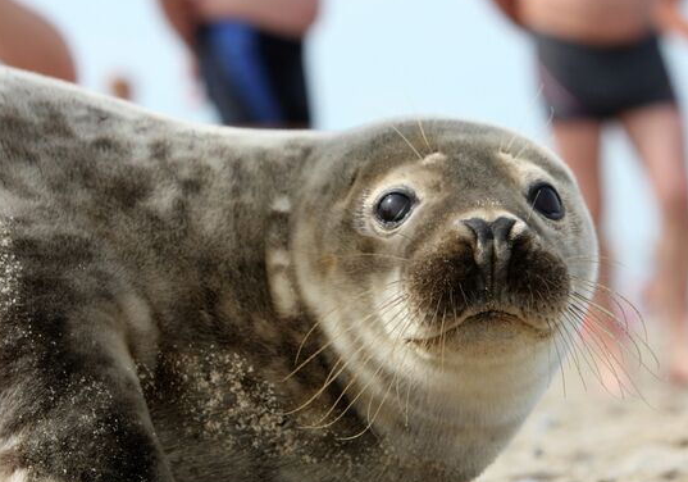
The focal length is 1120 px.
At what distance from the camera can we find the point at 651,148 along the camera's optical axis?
5747mm

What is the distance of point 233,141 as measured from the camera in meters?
2.47

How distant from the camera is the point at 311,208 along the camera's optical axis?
239cm

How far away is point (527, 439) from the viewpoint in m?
4.60

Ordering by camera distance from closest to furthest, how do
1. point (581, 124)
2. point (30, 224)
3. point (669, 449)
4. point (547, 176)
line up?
point (30, 224), point (547, 176), point (669, 449), point (581, 124)

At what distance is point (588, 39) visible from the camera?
5.74 metres

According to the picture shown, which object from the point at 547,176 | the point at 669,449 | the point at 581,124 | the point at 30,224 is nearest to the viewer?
the point at 30,224

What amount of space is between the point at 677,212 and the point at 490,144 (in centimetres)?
371

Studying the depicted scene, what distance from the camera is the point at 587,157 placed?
18.9ft

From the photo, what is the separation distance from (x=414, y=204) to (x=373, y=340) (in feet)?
0.96

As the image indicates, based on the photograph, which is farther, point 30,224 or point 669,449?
point 669,449

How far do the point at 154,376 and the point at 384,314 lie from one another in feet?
1.53

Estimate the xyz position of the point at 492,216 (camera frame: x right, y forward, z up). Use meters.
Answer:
(0.28, 2.12, 0.05)

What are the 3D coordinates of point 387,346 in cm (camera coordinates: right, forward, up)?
(9, 226, -21)

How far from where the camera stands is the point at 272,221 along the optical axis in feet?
7.77

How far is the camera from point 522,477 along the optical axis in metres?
3.48

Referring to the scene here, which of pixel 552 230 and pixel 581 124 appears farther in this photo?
pixel 581 124

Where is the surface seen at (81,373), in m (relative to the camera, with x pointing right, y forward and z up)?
(-0.45, 1.93, -0.23)

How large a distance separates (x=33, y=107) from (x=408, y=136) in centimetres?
80

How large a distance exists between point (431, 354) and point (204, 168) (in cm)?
63

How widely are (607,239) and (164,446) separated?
12.8ft

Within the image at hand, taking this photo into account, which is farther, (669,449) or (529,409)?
(669,449)

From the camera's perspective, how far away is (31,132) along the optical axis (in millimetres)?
2254
